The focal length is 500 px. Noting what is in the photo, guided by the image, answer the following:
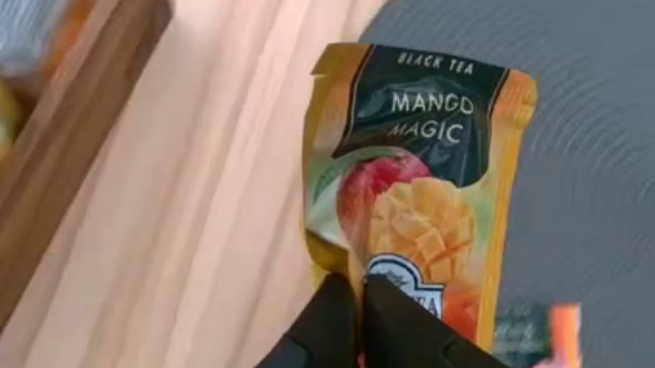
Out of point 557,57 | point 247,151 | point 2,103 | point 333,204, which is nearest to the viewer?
point 333,204

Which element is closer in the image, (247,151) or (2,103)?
(2,103)

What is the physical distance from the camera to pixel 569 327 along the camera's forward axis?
22.7 cm

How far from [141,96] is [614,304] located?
0.252 meters

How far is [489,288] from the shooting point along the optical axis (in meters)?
0.118

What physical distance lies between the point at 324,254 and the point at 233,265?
13.9 centimetres

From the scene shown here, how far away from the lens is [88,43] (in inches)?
8.26

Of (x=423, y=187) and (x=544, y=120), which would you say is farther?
(x=544, y=120)

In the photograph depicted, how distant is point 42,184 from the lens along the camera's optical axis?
208 millimetres

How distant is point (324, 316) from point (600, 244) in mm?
211

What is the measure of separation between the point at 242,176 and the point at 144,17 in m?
0.089

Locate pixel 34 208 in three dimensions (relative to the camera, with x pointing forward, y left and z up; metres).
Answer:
(0.209, 0.126, -0.011)

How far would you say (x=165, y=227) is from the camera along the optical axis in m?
0.235

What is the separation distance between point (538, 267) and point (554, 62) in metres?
0.112

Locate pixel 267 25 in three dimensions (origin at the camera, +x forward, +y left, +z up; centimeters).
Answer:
(27.0, 3.2, 8.4)

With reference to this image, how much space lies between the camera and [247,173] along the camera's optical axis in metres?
0.245

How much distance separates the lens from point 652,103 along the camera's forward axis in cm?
26.9

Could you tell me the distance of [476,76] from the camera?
0.115 metres

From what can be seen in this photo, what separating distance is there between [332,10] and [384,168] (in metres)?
0.188

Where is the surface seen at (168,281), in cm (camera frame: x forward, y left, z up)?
(22.7, 7.4, -4.5)

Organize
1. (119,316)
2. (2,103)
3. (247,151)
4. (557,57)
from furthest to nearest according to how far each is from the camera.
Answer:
(557,57) → (247,151) → (119,316) → (2,103)

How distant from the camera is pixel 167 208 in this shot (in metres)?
0.237

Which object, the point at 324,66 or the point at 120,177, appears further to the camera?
the point at 120,177
